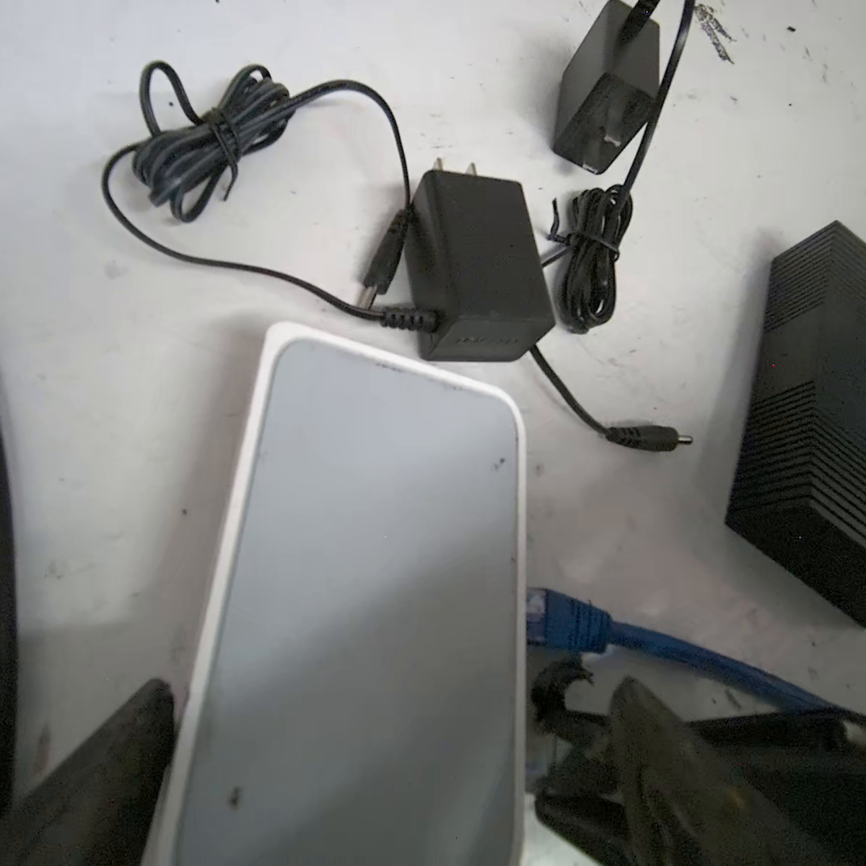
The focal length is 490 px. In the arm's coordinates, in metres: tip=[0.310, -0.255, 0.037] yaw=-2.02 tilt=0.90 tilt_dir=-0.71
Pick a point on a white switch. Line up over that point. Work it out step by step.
White switch: at (360, 571)
Spot straight below the gripper: (379, 701)
Offset right in the picture ≈ -0.005 m
Offset up in the picture ≈ 0.023 m
Picture right, in the arm's axes = (cos(yaw), sin(yaw)) = (cos(-2.02), sin(-2.02)) = (-0.434, -0.901)
Picture up, in the arm's axes = (-sin(yaw), cos(yaw)) = (0.901, -0.434)
Move = offset right × picture right + offset up × picture up = -0.005 × (-0.434, -0.901) + 0.023 × (0.901, -0.434) = (0.023, -0.005) m
Goal = tip + move = (0.310, -0.255) + (0.023, -0.005) = (0.333, -0.260) m
Distance to move = √(0.023² + (-0.005)²) = 0.024 m
Lined up to begin with (within 0.02 m)? 0.024 ≥ 0.02, so no
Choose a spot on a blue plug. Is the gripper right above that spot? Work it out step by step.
Blue plug: at (564, 619)
Spot straight below the gripper: (379, 701)
Offset right in the picture ≈ 0.049 m
Offset up in the picture ≈ 0.015 m
Picture right, in the arm's axes = (cos(yaw), sin(yaw)) = (cos(-2.02), sin(-2.02)) = (-0.434, -0.901)
Picture up, in the arm's axes = (-sin(yaw), cos(yaw)) = (0.901, -0.434)
Move = offset right × picture right + offset up × picture up = 0.049 × (-0.434, -0.901) + 0.015 × (0.901, -0.434) = (-0.008, -0.051) m
Goal = tip + move = (0.310, -0.255) + (-0.008, -0.051) = (0.302, -0.306) m
Distance to move = √((-0.008)² + (-0.051)²) = 0.052 m
Lined up (within 0.02 m)? 0.052 ≥ 0.02, so no
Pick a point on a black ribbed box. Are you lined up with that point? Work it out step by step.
Black ribbed box: at (849, 419)
Spot straight below the gripper: (379, 701)
Offset right in the picture ≈ 0.167 m
Offset up in the picture ≈ 0.075 m
Picture right, in the arm's axes = (cos(yaw), sin(yaw)) = (cos(-2.02), sin(-2.02)) = (-0.434, -0.901)
Picture up, in the arm's axes = (-sin(yaw), cos(yaw)) = (0.901, -0.434)
Move = offset right × picture right + offset up × picture up = 0.167 × (-0.434, -0.901) + 0.075 × (0.901, -0.434) = (-0.005, -0.183) m
Goal = tip + move = (0.310, -0.255) + (-0.005, -0.183) = (0.305, -0.438) m
Distance to move = √((-0.005)² + (-0.183)²) = 0.183 m
Lined up (within 0.02 m)? 0.183 ≥ 0.02, so no
